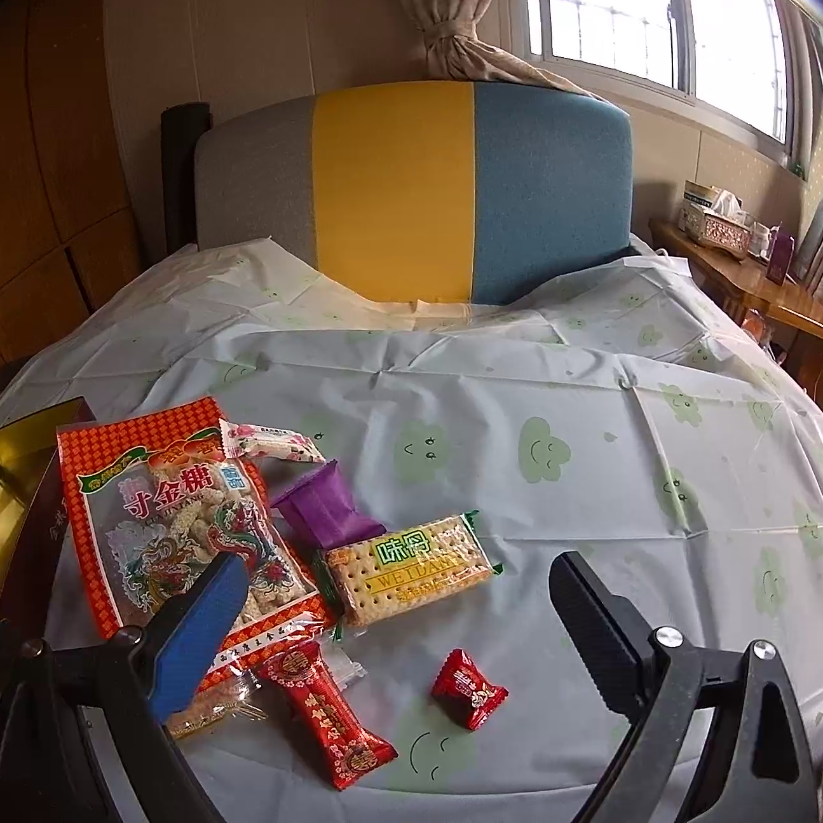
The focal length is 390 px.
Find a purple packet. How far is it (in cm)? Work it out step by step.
Position in the image: (317, 506)
Edge pixels: (298, 537), (353, 497)
Size in the image = √((353 − 298)² + (537 − 497)²) = 68 px
Actual size ≈ 4.4 cm
Depth = focal length × actual size ÷ size in the image = 390 × 4.4 ÷ 68 = 25.2 cm
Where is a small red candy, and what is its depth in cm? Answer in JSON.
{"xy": [465, 695], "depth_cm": 16.7}
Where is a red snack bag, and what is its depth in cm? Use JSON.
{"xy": [352, 749], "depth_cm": 15.0}
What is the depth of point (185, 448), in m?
0.244
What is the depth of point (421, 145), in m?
0.679
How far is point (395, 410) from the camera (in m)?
0.339
